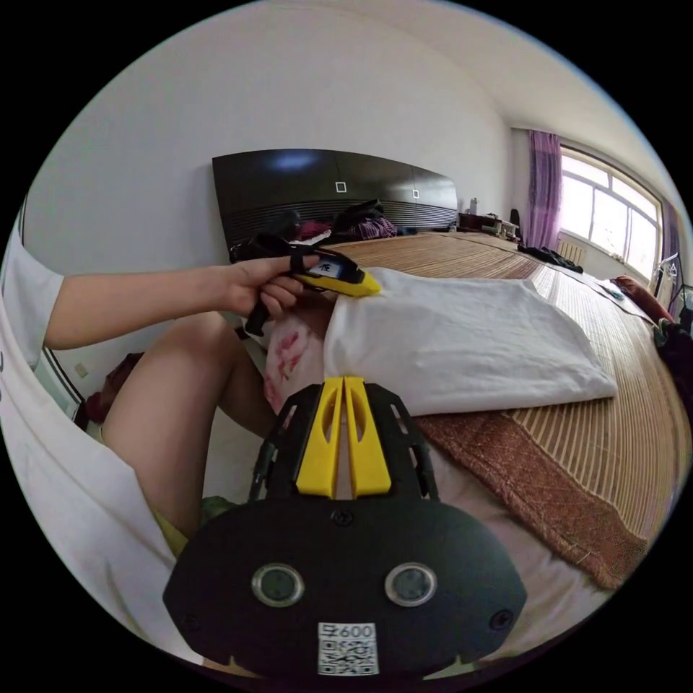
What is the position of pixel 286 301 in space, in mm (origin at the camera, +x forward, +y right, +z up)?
(346, -107, 99)

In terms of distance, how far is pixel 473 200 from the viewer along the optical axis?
8.494 feet

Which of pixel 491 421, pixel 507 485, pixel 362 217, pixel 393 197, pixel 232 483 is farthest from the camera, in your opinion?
pixel 393 197

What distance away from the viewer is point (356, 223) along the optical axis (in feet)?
4.501

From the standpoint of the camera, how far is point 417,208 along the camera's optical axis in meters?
2.140

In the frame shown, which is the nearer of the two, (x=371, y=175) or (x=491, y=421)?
(x=491, y=421)

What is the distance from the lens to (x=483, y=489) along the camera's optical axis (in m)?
0.160

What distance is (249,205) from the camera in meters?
1.304

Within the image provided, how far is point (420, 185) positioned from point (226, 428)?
11.037 ft

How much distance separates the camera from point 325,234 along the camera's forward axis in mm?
1184

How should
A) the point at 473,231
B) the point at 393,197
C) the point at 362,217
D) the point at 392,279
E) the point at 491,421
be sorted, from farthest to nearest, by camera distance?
the point at 473,231 > the point at 393,197 > the point at 362,217 > the point at 392,279 > the point at 491,421

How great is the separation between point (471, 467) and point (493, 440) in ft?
0.152

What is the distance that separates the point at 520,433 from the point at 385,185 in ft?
8.477

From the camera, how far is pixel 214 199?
1.236 m

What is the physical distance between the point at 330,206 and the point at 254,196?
71.6 cm

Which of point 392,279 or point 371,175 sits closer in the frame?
point 392,279

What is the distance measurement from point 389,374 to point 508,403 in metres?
0.173

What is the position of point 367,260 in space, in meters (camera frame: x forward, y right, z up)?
(0.827, 0.094, 0.421)

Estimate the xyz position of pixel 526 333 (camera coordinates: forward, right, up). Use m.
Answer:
(0.310, 0.359, 0.048)

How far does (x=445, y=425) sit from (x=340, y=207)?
2.144m

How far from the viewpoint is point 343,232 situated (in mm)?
1406

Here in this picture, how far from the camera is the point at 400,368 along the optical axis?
0.929 ft

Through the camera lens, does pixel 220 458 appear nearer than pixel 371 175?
Yes
